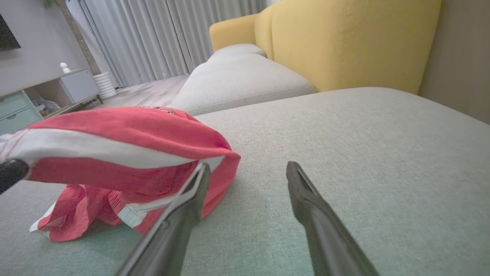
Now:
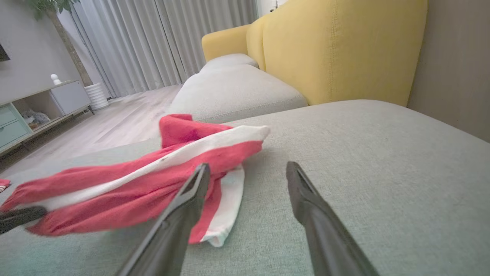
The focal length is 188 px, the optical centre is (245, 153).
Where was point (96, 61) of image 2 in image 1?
[104, 50]
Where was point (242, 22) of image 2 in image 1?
[250, 11]
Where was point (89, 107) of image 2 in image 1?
[97, 96]
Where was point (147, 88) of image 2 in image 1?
[154, 78]
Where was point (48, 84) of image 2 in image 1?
[57, 73]
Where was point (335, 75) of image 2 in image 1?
[345, 63]
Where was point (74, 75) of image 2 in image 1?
[83, 64]
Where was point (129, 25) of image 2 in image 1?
[137, 14]
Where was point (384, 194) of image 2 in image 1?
[390, 170]
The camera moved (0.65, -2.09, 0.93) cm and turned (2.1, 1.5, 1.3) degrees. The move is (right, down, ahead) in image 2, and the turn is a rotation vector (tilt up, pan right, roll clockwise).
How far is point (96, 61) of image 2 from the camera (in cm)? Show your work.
Same point in image 1: (104, 50)
Lens distortion: small
With the camera's turn undone = (104, 50) rotated by (-2.1, -1.5, -1.3) degrees = (97, 60)
Parallax in x = 97 - 96 = 1 px, too small to triangulate
Estimated depth ≈ 326.7 cm
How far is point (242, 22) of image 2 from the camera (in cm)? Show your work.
Same point in image 1: (250, 11)
Lens distortion: small
With the camera's turn undone = (250, 11) rotated by (-2.1, -1.5, -1.3) degrees = (242, 22)
Parallax in x = 242 - 242 = 0 px, too small to triangulate
Estimated depth ≈ 321.6 cm
